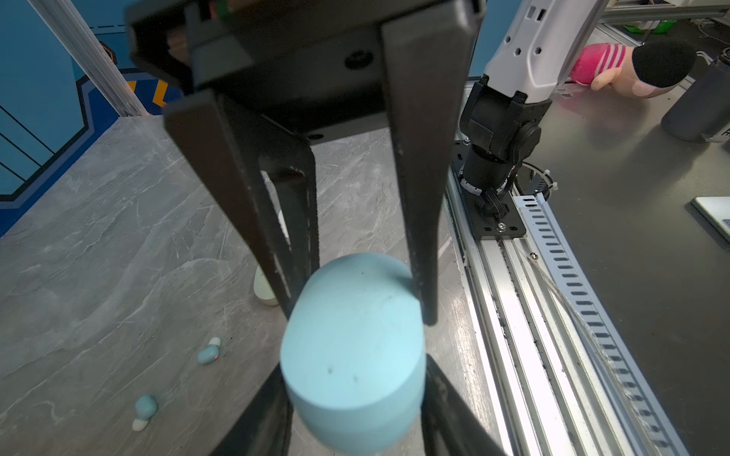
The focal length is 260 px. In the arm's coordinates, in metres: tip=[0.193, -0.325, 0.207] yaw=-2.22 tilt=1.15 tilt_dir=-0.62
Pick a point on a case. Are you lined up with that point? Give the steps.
Case: pixel (356, 355)
Going straight down, the gripper lands at: (353, 370)
Offset right in the picture: about 0.002 m
Offset up in the picture: about -0.003 m
Picture right, in the arm's axes = (cos(yaw), sin(yaw)) = (cos(-2.22), sin(-2.22)) = (-0.605, -0.797)
Picture up, in the arm's axes = (-sin(yaw), cos(yaw)) = (0.797, -0.605)
Move = offset right * picture right + offset up * picture up = 0.002 * (-0.605, -0.797) + (-0.003) * (0.797, -0.605) = (-0.004, 0.000) m
New position = tip + move = (0.193, -0.325) + (-0.004, 0.000) = (0.189, -0.325) m
Length of the move = sqrt((-0.004)^2 + 0.000^2) = 0.004 m
Lined up (within 0.02 m)? 0.004 < 0.02, so yes
